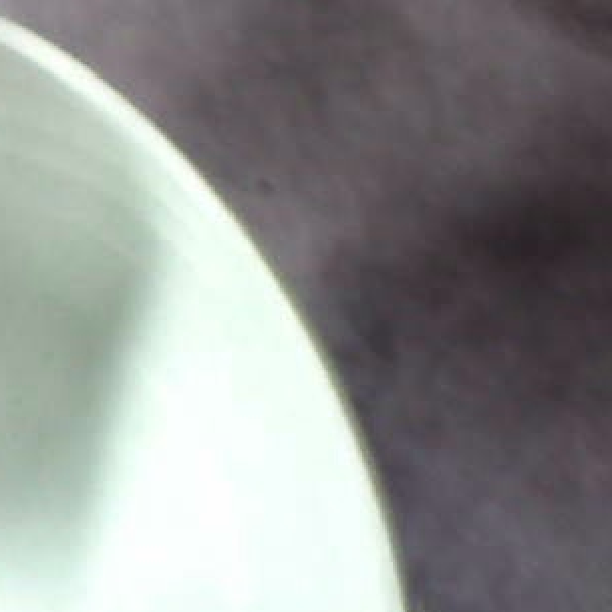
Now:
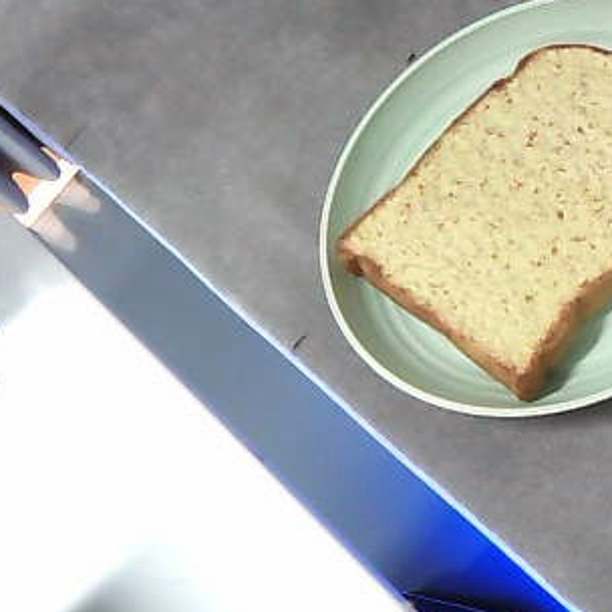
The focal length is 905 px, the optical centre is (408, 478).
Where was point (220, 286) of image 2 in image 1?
hidden
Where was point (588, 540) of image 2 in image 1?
out of view
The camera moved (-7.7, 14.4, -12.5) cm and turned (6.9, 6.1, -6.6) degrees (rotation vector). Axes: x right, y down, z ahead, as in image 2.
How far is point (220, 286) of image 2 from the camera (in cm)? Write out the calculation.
Match in image 1: hidden, so can't triangulate
Depth by eye ≈ 46.0 cm
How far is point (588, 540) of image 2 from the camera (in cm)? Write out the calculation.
Match in image 1: out of view, so can't triangulate
Depth by eye ≈ 35.4 cm
